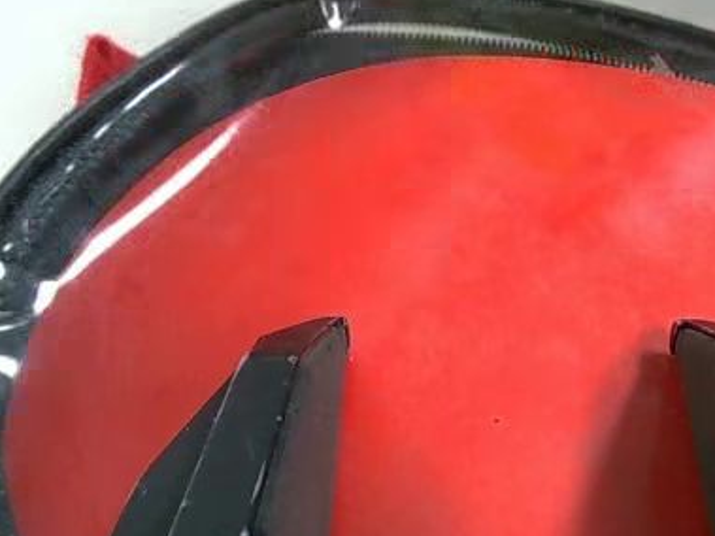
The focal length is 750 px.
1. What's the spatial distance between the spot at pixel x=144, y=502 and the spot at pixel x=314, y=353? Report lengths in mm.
26 mm
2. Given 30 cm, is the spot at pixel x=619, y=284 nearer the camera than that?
yes
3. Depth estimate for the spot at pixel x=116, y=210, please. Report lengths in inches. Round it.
5 in
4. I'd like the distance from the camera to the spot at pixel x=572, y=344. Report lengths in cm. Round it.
11 cm
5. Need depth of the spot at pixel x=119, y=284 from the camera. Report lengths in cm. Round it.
12 cm
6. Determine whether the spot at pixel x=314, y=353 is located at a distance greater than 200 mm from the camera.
no
